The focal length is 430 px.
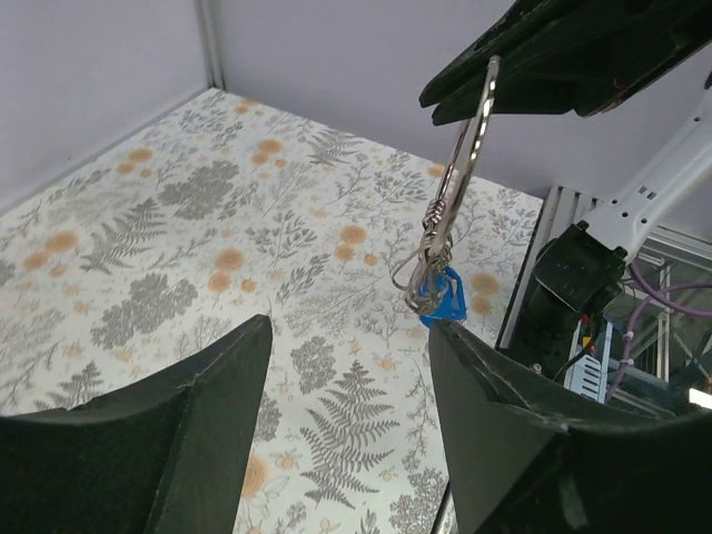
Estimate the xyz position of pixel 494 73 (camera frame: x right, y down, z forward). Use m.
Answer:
(0.051, -0.074, 0.160)

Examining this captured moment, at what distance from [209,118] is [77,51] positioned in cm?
22.9

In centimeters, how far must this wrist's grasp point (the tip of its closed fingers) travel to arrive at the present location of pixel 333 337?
38.6

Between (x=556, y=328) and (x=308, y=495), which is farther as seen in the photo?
(x=556, y=328)

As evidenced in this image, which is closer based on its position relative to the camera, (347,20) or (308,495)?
(308,495)

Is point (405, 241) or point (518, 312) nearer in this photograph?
point (518, 312)

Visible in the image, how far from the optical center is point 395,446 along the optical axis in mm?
449

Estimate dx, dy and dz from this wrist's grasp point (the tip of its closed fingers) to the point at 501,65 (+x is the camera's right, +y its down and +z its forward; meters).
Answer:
(0.059, -0.099, 0.017)

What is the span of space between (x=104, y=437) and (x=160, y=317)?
52.2 centimetres

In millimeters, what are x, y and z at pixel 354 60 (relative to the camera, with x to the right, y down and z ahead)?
(-8, -384, 779)

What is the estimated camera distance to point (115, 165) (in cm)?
71.5

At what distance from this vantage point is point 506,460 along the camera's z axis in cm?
7.7

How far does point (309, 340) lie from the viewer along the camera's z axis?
523 mm

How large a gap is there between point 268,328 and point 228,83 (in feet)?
3.06

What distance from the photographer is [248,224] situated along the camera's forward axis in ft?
2.12

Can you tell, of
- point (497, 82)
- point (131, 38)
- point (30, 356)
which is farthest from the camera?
point (131, 38)

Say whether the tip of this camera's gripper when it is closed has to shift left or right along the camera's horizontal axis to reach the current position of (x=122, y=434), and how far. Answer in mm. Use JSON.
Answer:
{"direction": "left", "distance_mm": 28}

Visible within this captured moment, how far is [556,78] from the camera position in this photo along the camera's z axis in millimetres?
181

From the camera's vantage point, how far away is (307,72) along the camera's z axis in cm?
83.7

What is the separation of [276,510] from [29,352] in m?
0.34

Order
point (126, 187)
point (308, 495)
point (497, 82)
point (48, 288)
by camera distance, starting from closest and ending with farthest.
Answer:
point (497, 82)
point (308, 495)
point (48, 288)
point (126, 187)

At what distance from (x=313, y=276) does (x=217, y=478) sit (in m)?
0.50

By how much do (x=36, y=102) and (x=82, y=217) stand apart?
7.33 inches

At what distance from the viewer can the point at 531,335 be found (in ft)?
1.76

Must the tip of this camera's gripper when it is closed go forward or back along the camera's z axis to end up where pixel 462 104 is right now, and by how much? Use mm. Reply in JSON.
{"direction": "forward", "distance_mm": 29}

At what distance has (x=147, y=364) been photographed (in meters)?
0.49

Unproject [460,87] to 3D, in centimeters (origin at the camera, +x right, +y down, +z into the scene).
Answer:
(4.2, -7.6, 17.7)
